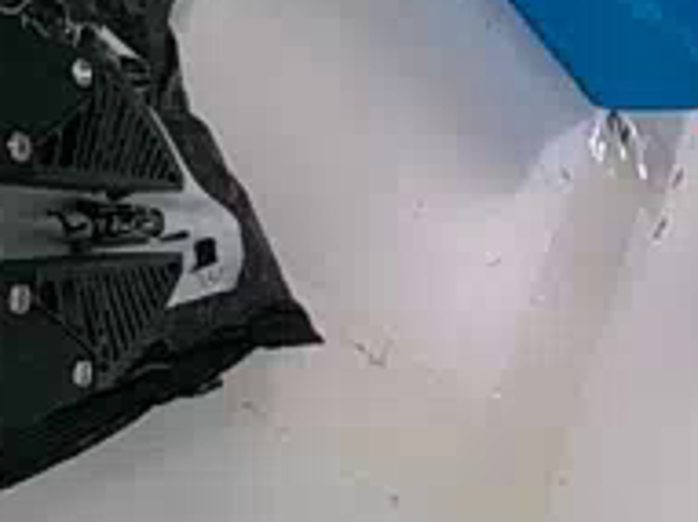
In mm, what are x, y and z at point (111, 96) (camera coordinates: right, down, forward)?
(-44, -31, 153)

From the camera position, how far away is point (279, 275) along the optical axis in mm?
232

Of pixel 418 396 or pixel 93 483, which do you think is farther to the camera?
pixel 418 396

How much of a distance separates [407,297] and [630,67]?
0.145m

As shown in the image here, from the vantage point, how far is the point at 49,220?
0.167m

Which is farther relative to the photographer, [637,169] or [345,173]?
[637,169]

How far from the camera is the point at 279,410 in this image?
0.252 m

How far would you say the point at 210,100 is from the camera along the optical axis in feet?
0.819

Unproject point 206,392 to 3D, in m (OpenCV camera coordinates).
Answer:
(-0.038, 0.035, 0.220)

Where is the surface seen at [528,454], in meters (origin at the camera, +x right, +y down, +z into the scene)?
(0.072, 0.078, 0.318)

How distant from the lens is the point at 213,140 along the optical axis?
229mm

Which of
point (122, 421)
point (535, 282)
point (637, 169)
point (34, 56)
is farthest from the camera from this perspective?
point (637, 169)

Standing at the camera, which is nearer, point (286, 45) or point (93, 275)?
point (93, 275)

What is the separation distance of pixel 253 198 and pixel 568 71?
0.607ft

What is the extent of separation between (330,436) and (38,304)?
14.4cm

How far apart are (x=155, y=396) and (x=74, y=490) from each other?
1.33 inches

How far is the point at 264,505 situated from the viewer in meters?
0.246

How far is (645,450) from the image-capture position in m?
0.367

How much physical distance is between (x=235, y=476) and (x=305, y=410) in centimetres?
3.0

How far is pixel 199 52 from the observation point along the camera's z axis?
24.9 centimetres

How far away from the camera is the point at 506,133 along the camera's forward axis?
0.333m

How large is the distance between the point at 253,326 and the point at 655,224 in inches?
9.95

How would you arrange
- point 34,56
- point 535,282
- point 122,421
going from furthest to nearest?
point 535,282 → point 122,421 → point 34,56
